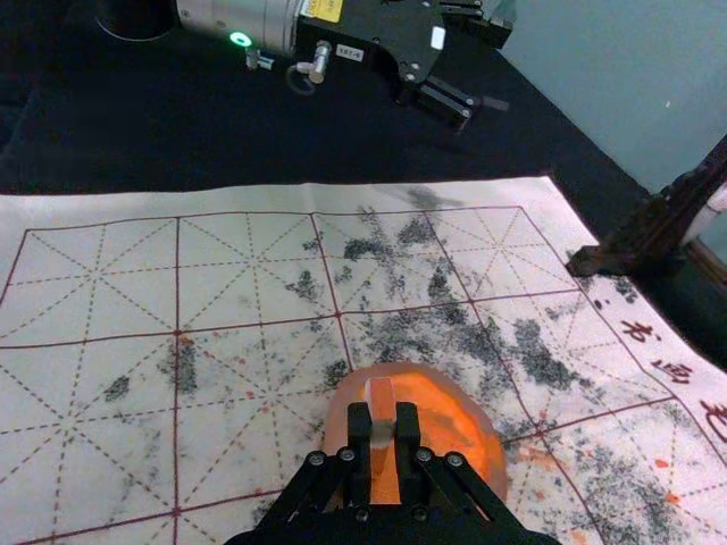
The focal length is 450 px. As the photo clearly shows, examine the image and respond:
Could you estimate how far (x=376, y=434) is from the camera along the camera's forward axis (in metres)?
0.151

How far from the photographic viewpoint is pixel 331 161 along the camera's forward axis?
1.342 feet

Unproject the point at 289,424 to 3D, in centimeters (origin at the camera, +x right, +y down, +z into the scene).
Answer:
(-3.8, 8.1, 24.0)

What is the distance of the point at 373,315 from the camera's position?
0.298m

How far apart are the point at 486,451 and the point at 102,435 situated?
0.635 feet

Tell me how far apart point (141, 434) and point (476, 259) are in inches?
10.09

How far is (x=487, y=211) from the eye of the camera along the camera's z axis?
0.397m

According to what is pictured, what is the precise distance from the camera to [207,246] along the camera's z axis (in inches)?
12.36

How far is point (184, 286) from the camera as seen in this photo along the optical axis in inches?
11.36

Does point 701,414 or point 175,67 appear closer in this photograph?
point 701,414

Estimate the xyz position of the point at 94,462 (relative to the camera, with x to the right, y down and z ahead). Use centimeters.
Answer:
(-12.7, 9.1, 21.2)

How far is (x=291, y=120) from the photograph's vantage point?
0.444 m

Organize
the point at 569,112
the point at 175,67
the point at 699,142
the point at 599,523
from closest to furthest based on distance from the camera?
1. the point at 599,523
2. the point at 699,142
3. the point at 175,67
4. the point at 569,112

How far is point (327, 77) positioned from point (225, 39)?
232 millimetres

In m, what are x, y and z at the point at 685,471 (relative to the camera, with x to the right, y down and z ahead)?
(0.182, 0.111, 0.248)

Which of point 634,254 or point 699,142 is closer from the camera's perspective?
point 634,254

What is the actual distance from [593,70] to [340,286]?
43.3 centimetres

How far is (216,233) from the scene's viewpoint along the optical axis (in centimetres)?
32.4

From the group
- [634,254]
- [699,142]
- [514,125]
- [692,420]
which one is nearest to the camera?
[692,420]

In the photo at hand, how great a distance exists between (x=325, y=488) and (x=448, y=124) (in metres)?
0.241

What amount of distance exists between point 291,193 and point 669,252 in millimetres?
290

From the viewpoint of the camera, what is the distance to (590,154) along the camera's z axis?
49.7cm
